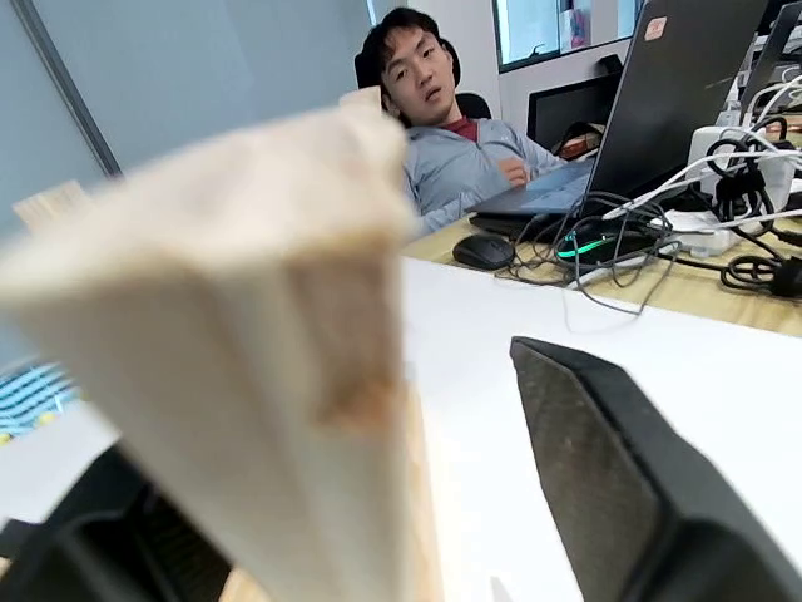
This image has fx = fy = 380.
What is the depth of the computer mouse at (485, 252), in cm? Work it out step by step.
Real size ≈ 9.6 cm
Edges: (453, 252), (514, 252)
Size in the image = 514 - 453 = 61 px
Distance from the camera = focal length · real size / size in the image = 380 · 9.6 / 61 = 59.8 cm
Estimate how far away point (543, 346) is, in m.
0.084
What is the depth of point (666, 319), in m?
0.359
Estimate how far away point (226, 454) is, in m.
0.058
